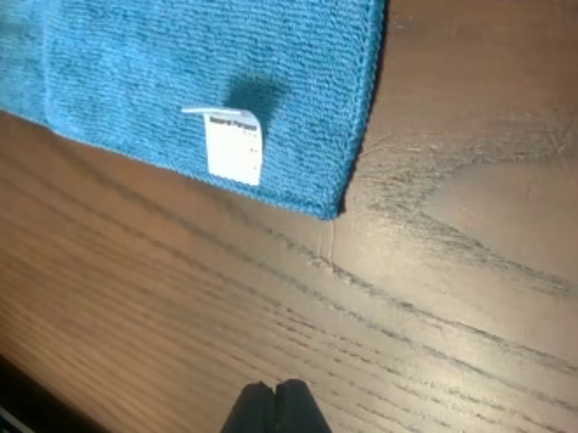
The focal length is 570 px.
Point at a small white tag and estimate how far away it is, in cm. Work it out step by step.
Position in the image: (234, 152)
Opposite edges: (222, 109), (222, 177)
Apparent span = 177 − 109 = 68 px
Actual span ≈ 2.3 cm
Depth = focal length × actual span / apparent span = 570 × 2.3 / 68 = 19.3 cm
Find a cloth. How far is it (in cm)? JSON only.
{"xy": [116, 13], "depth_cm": 21.0}
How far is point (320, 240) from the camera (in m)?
0.185
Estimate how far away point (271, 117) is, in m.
0.183
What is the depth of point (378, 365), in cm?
18.3
